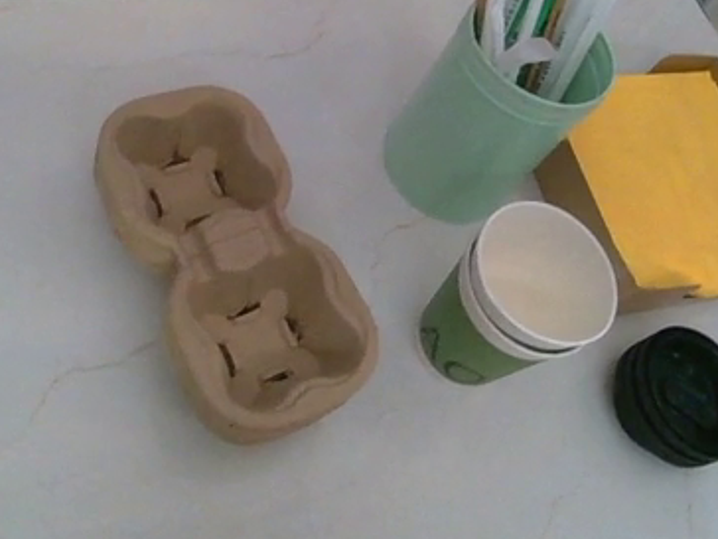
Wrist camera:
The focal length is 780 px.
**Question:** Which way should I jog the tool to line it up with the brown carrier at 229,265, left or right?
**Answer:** left

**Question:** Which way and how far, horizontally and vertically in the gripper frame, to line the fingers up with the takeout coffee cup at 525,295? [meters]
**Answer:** 0.101 right, 0.185 down

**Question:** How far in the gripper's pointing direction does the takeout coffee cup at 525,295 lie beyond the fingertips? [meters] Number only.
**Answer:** 0.286

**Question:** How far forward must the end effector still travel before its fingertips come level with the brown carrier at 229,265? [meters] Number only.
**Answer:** 0.295

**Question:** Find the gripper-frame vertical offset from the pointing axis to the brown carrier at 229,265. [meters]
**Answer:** 0.172 down

